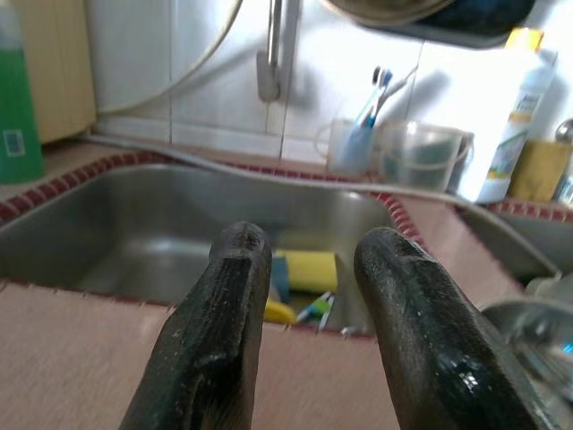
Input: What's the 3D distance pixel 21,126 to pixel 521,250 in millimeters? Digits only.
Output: 656
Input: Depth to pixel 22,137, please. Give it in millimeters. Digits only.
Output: 373
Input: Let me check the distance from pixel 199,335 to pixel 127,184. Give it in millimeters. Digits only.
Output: 502
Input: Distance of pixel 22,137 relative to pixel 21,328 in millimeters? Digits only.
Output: 255
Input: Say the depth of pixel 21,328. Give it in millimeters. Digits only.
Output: 203
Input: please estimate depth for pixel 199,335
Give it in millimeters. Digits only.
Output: 59
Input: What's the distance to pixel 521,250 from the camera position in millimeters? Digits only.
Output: 531
